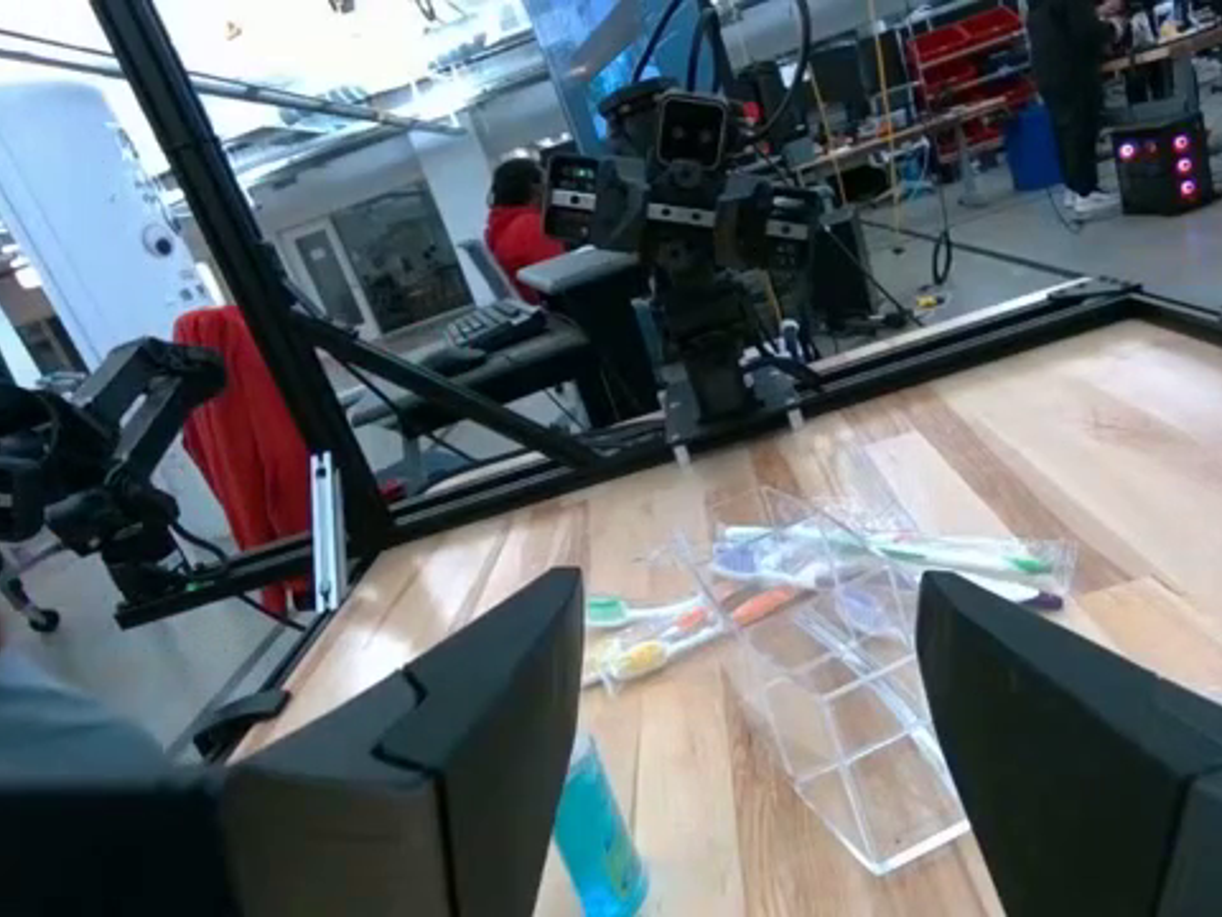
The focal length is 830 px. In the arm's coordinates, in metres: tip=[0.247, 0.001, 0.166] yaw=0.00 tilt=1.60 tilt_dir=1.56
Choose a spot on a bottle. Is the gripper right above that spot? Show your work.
Bottle: pixel (589, 826)
Where the gripper would land: below the image
Gap right in the image ~ -0.087 m
Gap up in the image ~ 0.136 m
Image right, in the arm's axes = (cos(yaw), sin(yaw)) = (cos(0.00), sin(0.00)) = (1.000, 0.000)
Image up, in the arm's axes = (-sin(yaw), cos(yaw)) = (0.000, 1.000)
Move = gap right * image right + gap up * image up = -0.087 * (1.000, 0.000) + 0.136 * (0.000, 1.000) = (-0.087, 0.136) m
Goal = tip + move = (0.247, 0.001) + (-0.087, 0.136) = (0.160, 0.137) m
Distance to move = sqrt((-0.087)**2 + 0.136**2) = 0.161 m
Lined up (within 0.02 m)? 0.161 >= 0.02, so no
